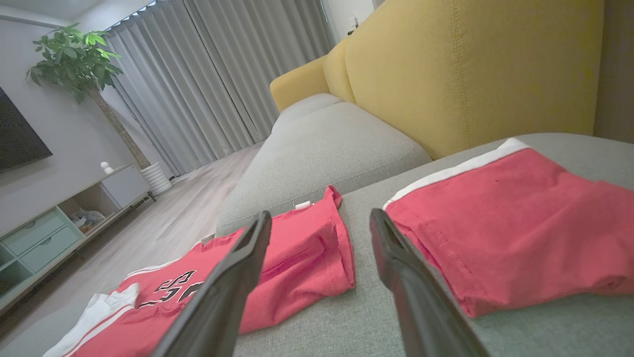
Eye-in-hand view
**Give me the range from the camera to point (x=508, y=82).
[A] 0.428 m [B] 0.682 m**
A

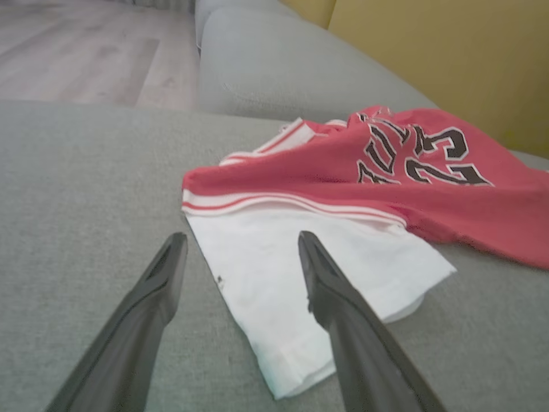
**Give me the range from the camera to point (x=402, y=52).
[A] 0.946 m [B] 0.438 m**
A

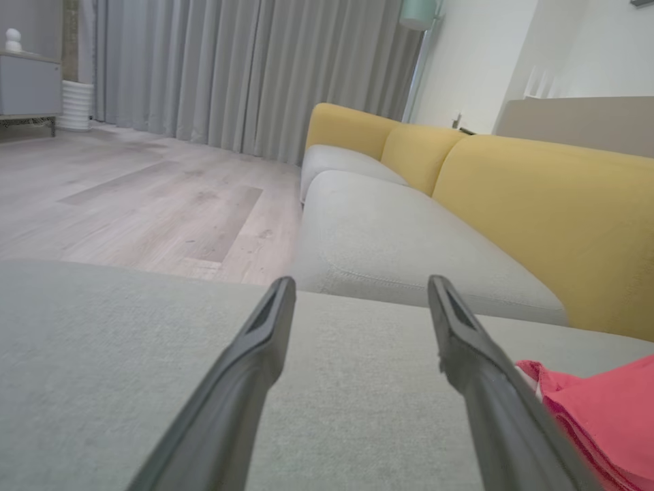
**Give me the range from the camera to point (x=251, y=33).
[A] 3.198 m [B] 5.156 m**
A

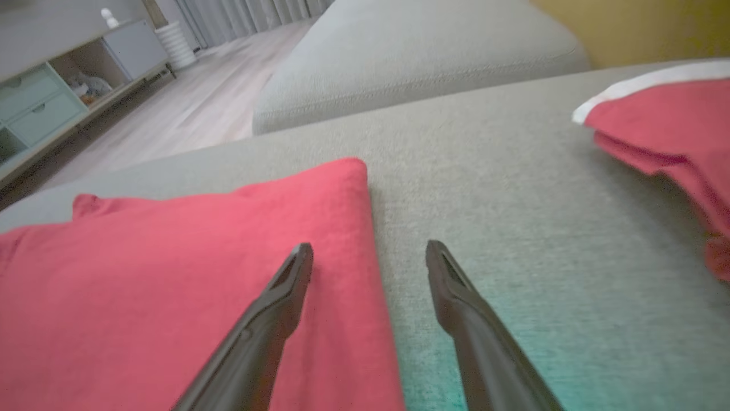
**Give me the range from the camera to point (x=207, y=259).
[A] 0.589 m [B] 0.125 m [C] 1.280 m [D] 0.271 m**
B

